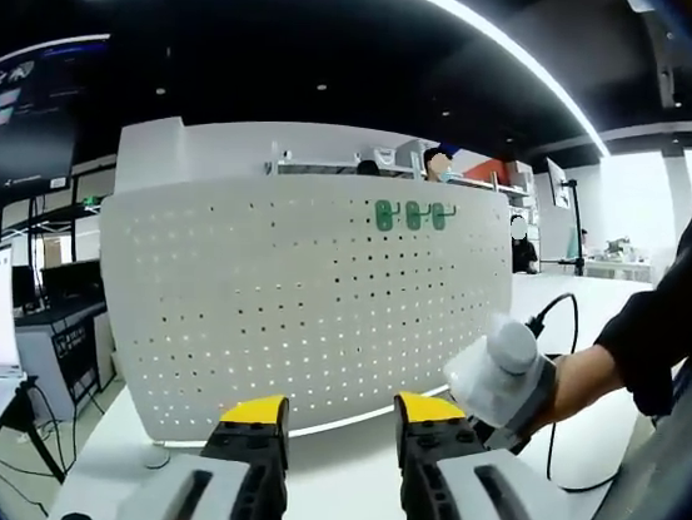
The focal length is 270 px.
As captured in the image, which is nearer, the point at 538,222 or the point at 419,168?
the point at 419,168

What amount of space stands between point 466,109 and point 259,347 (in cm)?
352.1

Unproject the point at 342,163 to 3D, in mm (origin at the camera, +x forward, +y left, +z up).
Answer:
(2490, 33, 948)

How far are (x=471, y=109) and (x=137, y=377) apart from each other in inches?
145.75

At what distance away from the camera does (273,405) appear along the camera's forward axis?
0.092m

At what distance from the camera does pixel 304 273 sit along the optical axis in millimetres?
335

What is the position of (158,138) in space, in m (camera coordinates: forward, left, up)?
(2.087, 1.987, 1.333)

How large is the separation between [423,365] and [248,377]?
0.281 m

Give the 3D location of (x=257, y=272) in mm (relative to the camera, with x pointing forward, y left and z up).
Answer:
(314, 109, -15)

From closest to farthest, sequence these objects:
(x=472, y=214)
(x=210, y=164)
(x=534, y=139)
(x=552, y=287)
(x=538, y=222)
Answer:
(x=472, y=214) < (x=552, y=287) < (x=210, y=164) < (x=534, y=139) < (x=538, y=222)

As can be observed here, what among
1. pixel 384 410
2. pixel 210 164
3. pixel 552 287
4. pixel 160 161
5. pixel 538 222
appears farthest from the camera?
pixel 538 222

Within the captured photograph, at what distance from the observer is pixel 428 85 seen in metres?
2.294

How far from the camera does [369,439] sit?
320mm

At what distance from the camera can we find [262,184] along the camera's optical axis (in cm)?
31.2

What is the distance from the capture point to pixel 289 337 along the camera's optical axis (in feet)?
1.081

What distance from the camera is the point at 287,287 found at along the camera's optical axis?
1.073ft

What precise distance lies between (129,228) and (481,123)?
12.961 ft

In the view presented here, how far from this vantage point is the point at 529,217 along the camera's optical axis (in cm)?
371.6

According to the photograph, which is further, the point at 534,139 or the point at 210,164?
the point at 534,139

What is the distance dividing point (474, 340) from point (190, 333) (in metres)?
0.483

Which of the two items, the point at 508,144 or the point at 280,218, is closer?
the point at 280,218

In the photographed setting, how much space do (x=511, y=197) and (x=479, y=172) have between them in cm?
70.8

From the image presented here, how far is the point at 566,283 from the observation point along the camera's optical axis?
117.4 cm
